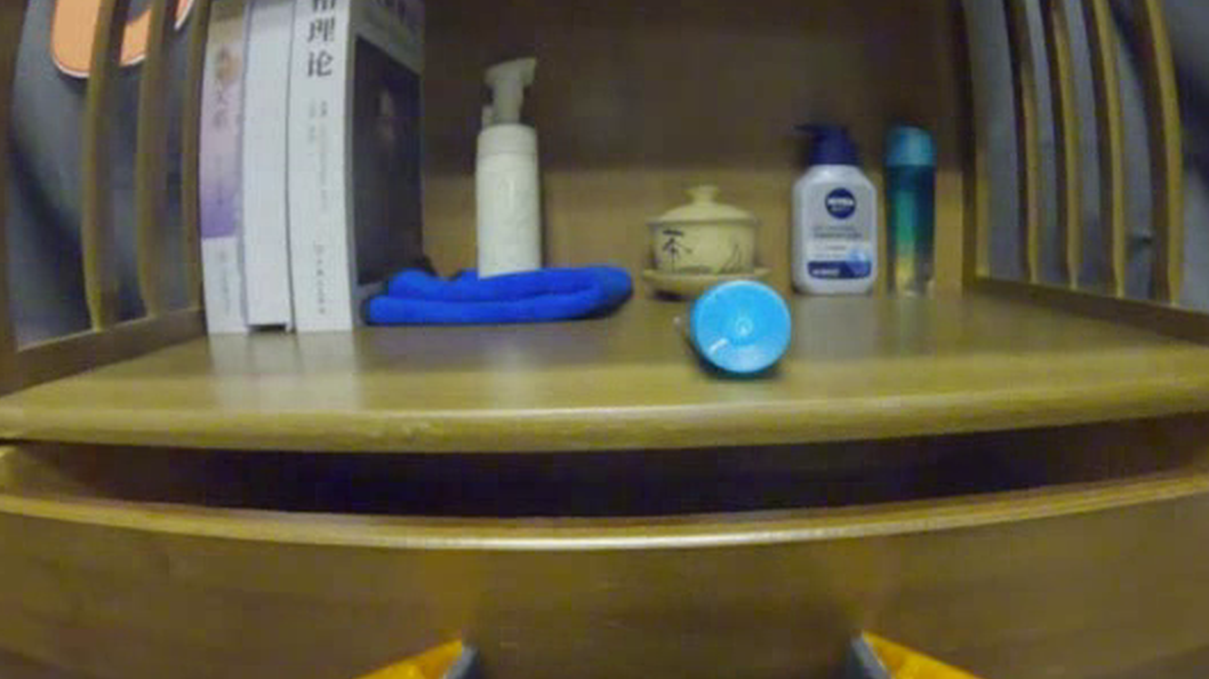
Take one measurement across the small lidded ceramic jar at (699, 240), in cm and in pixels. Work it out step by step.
Actual span ≈ 7.7 cm
Edges: (647, 258), (757, 220)
Apparent span = √((757 - 647)² + (258 - 220)²) = 116 px
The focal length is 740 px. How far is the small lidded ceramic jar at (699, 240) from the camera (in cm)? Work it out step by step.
Depth = focal length · actual span / apparent span = 740 · 7.7 / 116 = 49.1 cm
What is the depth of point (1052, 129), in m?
0.395
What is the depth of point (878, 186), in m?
0.537
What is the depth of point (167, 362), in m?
0.292
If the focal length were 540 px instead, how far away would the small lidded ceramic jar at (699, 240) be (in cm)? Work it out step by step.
Depth = focal length · actual span / apparent span = 540 · 7.7 / 116 = 35.8 cm
